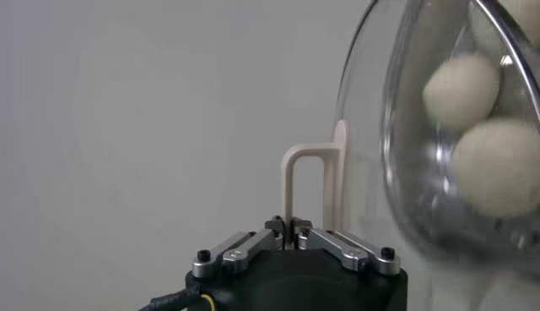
> What's the distance from my viewpoint to the spot at (112,217)?
(a) 62.2 centimeters (b) 97.6 centimeters (c) 153.2 centimeters
a
> At what distance from the camera does the spot at (191,54) appear?
(a) 16.4 centimeters (b) 30.1 centimeters (c) 55.1 centimeters
c
> What is the depth value of the spot at (121,25)?
(a) 56.0 centimeters (b) 108.9 centimeters (c) 28.8 centimeters (d) 14.8 centimeters
a
> Give me the range from the camera to the spot at (298,21).
(a) 11.4 centimeters (b) 53.4 centimeters (c) 24.7 centimeters
b
